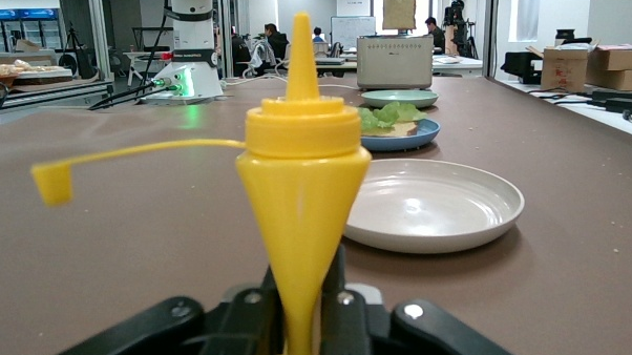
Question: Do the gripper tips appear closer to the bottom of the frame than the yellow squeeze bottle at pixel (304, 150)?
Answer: yes

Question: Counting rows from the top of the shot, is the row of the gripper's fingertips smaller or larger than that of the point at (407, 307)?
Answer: smaller

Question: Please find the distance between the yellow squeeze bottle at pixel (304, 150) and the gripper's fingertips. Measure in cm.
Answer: ~6.7 centimeters

